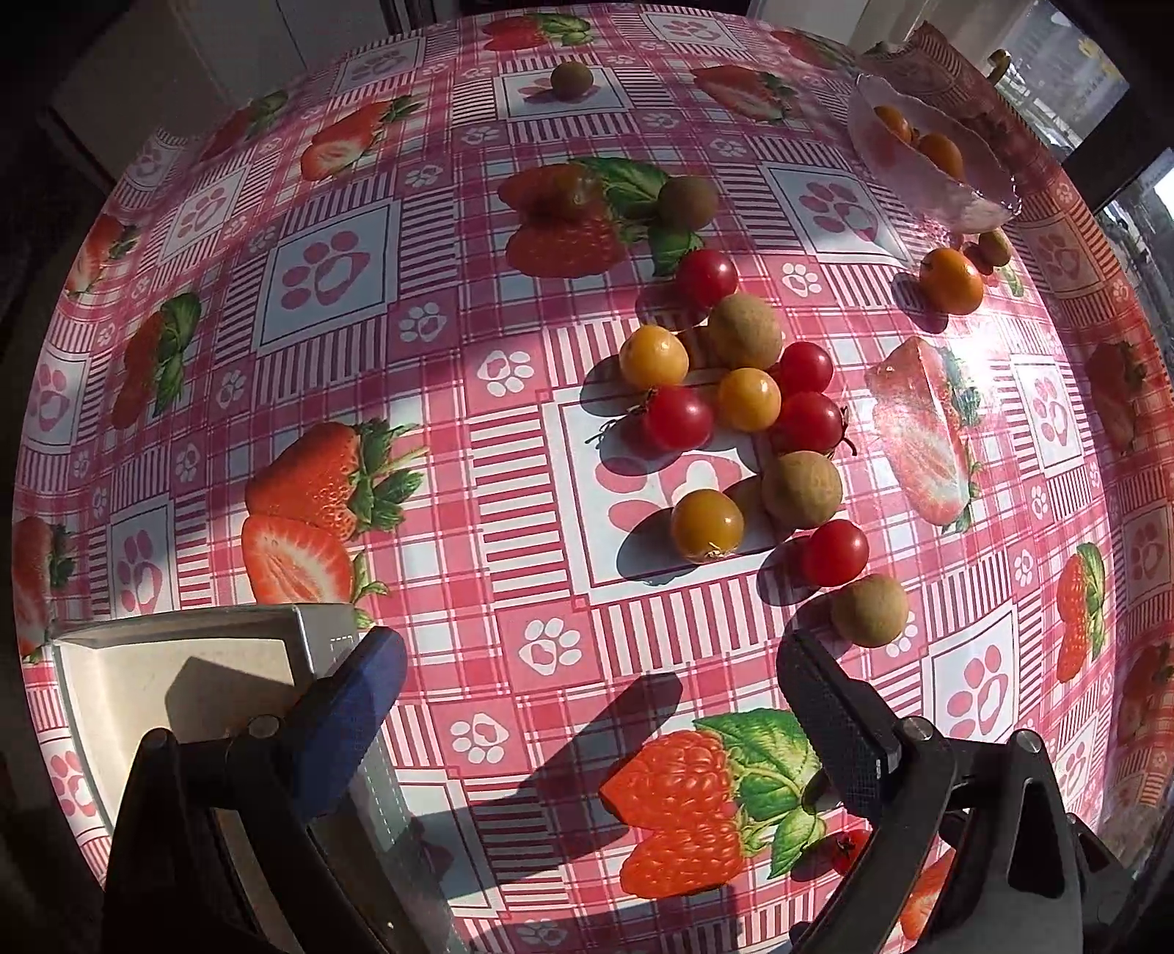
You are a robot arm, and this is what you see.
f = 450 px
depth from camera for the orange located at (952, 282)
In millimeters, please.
About 144 millimeters.
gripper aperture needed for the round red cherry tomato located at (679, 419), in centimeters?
About 2.2 centimeters.
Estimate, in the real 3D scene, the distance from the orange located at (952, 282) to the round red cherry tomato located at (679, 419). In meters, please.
About 0.164 meters.
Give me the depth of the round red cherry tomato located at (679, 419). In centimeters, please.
About 13.6 centimeters.
